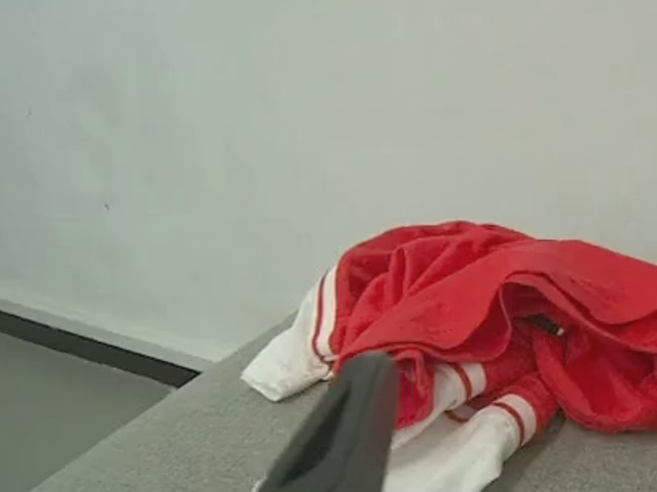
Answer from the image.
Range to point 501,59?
About 68 centimeters.

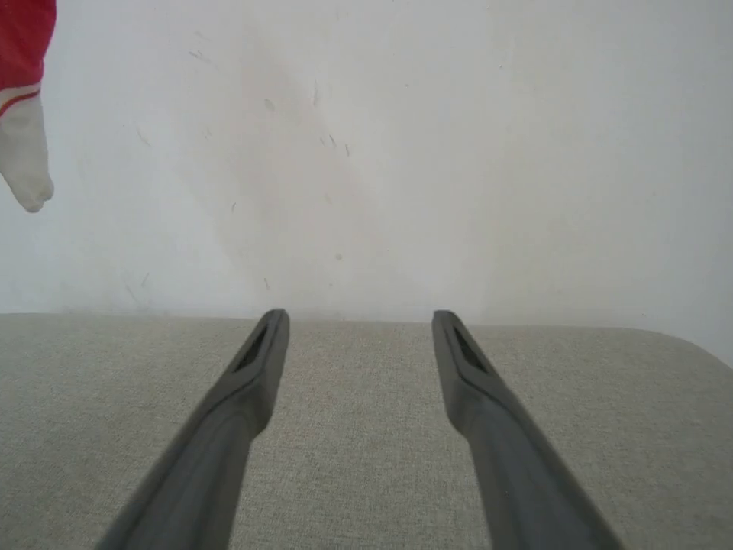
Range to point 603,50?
About 41 centimeters.

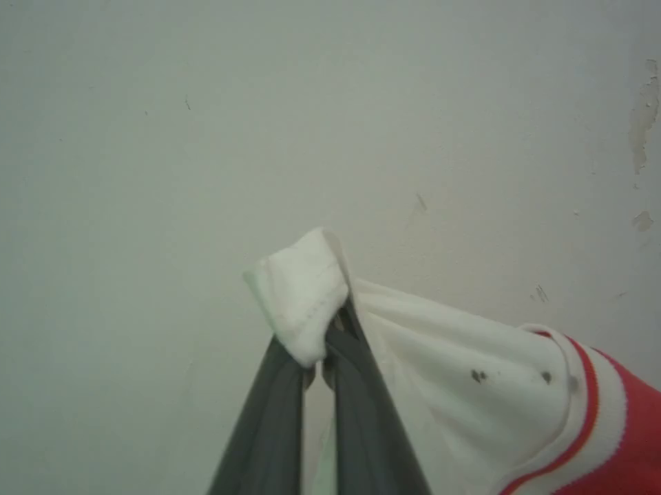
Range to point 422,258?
About 28 centimeters.

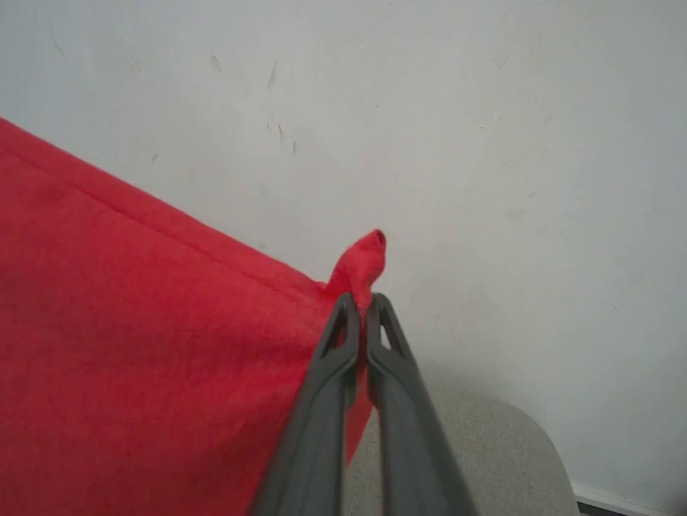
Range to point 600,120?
About 31 centimeters.

